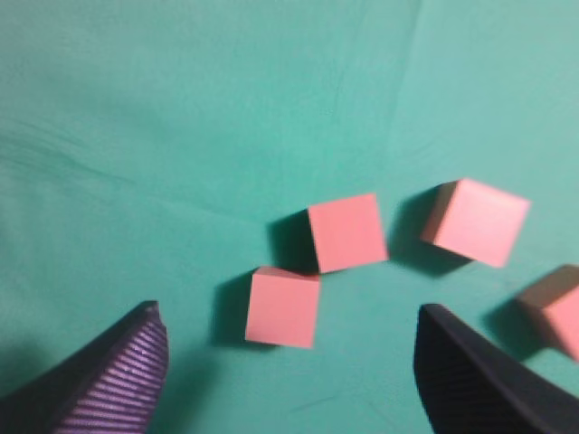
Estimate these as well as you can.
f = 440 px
**I'm curious how wide the others is. Answer in a sentence.**
The span of the others from edge to edge is 1.2 inches.

**In this picture, how far from the camera is the others? Answer in a sentence.**
Seen from the camera, the others lies at a depth of 7.8 inches.

